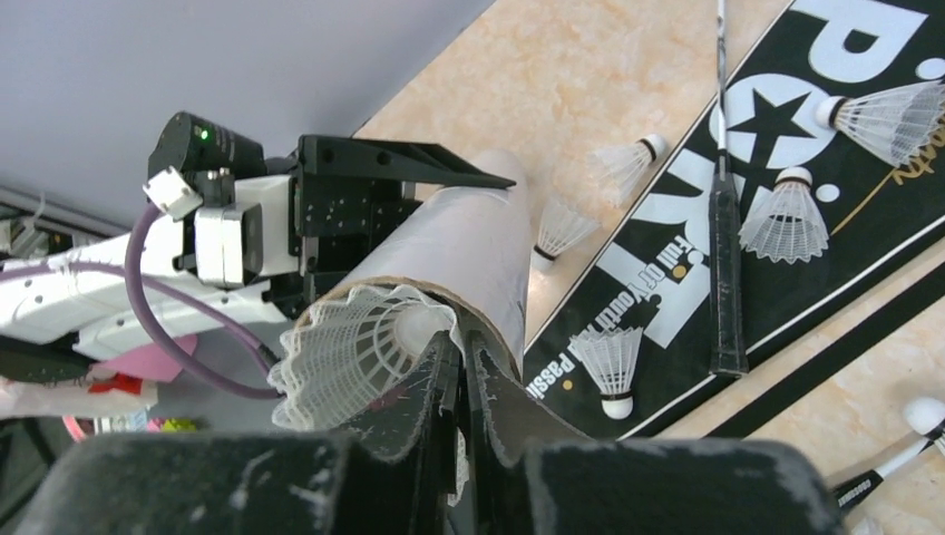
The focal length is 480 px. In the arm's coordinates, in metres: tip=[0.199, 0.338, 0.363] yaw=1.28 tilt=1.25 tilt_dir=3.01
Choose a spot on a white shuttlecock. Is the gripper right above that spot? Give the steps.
White shuttlecock: at (887, 119)
Going straight down, the gripper lands at: (620, 404)
Gap right in the image: about 0.224 m
Gap up in the image: about 0.200 m
Image right, in the arm's axes = (cos(yaw), sin(yaw)) = (cos(1.28), sin(1.28)) = (0.287, 0.958)
Image up, in the arm's axes = (-sin(yaw), cos(yaw)) = (-0.958, 0.287)
Move = gap right * image right + gap up * image up = 0.224 * (0.287, 0.958) + 0.200 * (-0.958, 0.287) = (-0.127, 0.272) m
New position = tip + move = (0.199, 0.338) + (-0.127, 0.272) = (0.072, 0.610) m
Length of the move = sqrt((-0.127)^2 + 0.272^2) = 0.300 m
Lined up (within 0.02 m)? 0.300 >= 0.02, so no
